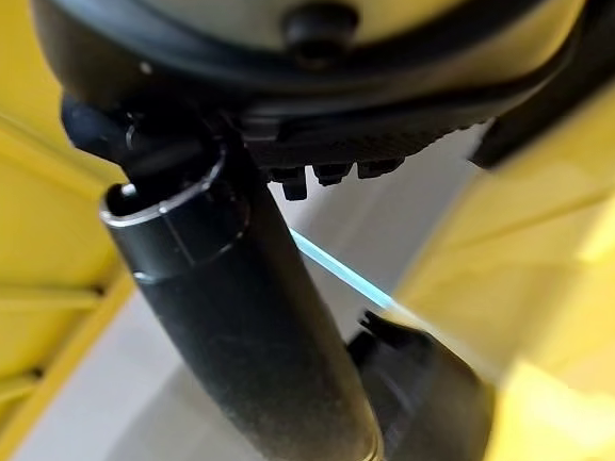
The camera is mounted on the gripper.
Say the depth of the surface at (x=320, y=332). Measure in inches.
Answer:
2.6 in or so.
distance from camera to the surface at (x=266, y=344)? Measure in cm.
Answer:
Its depth is about 6.2 cm.
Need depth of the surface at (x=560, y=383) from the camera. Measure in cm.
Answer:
Close to 13.9 cm.
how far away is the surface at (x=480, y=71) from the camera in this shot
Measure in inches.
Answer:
Looks like 2.1 in.
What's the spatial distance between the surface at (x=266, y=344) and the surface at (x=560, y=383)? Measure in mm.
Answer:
146 mm or so.
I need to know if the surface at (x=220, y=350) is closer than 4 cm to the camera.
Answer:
No
